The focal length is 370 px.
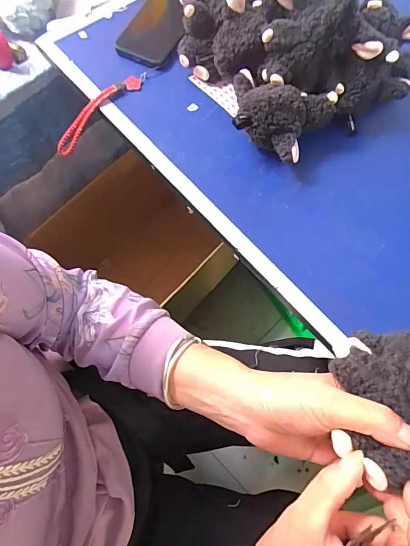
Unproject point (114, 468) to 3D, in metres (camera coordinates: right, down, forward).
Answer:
(-0.098, 0.211, 0.384)

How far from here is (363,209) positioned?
0.47 meters

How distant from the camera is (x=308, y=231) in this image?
0.45m

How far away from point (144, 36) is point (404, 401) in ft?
2.64

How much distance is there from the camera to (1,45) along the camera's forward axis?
52.3 cm

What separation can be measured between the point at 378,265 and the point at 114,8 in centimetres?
55.4

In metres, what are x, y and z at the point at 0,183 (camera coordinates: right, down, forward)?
(-0.351, -0.153, 0.625)

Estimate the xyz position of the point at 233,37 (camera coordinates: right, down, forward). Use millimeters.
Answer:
(33, -285, 459)

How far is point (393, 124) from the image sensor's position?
0.53m

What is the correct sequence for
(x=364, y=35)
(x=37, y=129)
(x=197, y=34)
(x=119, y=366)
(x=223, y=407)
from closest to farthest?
(x=223, y=407)
(x=119, y=366)
(x=364, y=35)
(x=197, y=34)
(x=37, y=129)

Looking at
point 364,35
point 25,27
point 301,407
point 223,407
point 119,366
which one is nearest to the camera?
point 301,407

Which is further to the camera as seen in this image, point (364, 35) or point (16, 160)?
point (16, 160)

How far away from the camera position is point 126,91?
513 millimetres

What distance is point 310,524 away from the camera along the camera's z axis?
22.5 centimetres

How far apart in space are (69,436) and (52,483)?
6.3 cm

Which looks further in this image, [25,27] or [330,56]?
[25,27]

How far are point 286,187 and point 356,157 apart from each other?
11.3 centimetres

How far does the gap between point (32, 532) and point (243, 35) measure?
1.791 ft

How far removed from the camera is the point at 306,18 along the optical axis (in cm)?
43.2

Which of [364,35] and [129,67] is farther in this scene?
[129,67]

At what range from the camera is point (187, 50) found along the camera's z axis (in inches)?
19.75

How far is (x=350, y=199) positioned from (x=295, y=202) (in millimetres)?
72

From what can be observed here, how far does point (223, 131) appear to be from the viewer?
0.50m
